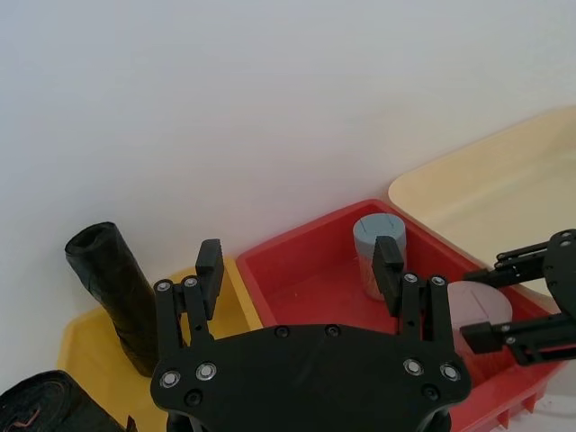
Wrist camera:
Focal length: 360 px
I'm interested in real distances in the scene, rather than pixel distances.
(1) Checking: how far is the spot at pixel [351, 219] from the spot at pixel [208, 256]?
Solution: The Euclidean distance from the spot at pixel [351, 219] to the spot at pixel [208, 256] measures 284 millimetres.
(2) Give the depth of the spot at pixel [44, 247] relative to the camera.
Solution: In camera coordinates, the spot at pixel [44, 247] has a depth of 328 millimetres.
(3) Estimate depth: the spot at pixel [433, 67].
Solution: The z-distance from the camera to the spot at pixel [433, 67] is 403 millimetres.
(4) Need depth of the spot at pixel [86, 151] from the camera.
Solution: The distance from the camera to the spot at pixel [86, 151] comes out to 298 millimetres.
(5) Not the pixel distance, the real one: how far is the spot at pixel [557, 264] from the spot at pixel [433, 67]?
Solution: The spot at pixel [433, 67] lies at a distance from the spot at pixel [557, 264] of about 285 millimetres.
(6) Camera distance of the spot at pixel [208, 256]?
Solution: The depth of the spot at pixel [208, 256] is 163 millimetres.
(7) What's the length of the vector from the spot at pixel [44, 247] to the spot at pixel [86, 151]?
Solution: distance from the spot at pixel [44, 247] to the spot at pixel [86, 151] is roughly 106 millimetres
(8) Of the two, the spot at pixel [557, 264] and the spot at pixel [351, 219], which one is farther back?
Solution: Comparing how far the spot at pixel [557, 264] and the spot at pixel [351, 219] are from the camera, the farther is the spot at pixel [351, 219].
